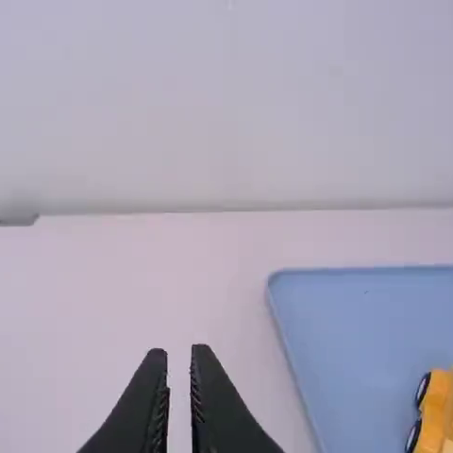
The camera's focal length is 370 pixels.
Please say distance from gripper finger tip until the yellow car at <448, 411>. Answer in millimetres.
Around 259mm, I'd say.
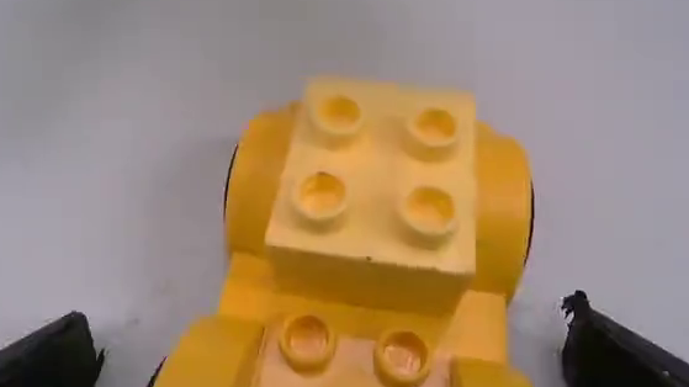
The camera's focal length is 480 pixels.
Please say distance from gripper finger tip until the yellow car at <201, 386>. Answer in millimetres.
Around 32mm, I'd say.
